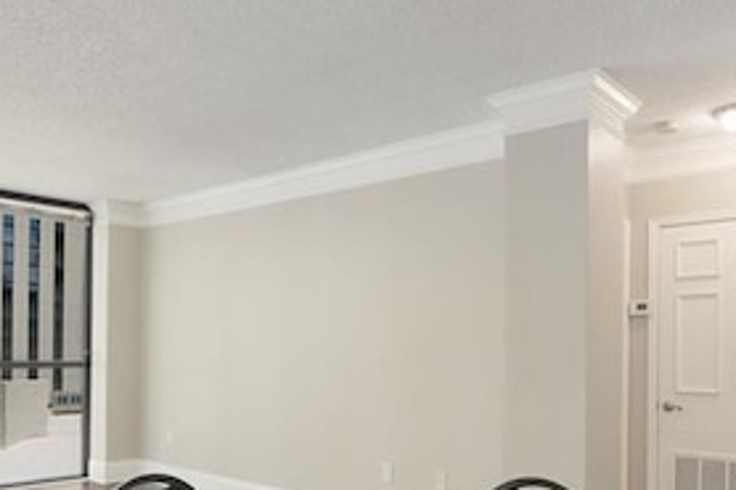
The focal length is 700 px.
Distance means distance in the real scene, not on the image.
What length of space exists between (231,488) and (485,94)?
363 centimetres

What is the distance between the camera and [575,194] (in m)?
3.56

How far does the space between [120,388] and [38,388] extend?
695mm

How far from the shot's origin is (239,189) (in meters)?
5.73

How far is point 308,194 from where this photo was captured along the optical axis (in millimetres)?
5265

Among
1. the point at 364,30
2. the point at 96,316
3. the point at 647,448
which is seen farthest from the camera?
the point at 96,316

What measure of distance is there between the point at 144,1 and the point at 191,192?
10.9ft

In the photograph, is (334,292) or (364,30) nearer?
(364,30)

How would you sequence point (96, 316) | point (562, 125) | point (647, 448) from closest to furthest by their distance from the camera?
point (562, 125)
point (647, 448)
point (96, 316)

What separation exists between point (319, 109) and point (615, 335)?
6.57 feet

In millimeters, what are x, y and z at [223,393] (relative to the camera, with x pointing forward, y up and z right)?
(5636, -1248, -1197)

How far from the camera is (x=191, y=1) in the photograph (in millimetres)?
2767

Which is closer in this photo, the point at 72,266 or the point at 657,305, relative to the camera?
the point at 657,305

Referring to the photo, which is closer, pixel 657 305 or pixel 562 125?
pixel 562 125

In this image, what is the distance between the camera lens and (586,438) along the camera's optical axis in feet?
11.0

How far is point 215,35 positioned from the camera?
3.05m

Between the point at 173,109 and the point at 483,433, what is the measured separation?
256 cm

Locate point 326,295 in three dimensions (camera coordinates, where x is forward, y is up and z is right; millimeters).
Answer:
(5028, -390, -301)

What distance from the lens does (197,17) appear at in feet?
9.48

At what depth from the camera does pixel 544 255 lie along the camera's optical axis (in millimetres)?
3643

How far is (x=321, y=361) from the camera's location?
4.98m

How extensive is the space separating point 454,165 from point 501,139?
1.19ft

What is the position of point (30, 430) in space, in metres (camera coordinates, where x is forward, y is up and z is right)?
(5.97, -1.66, -3.00)
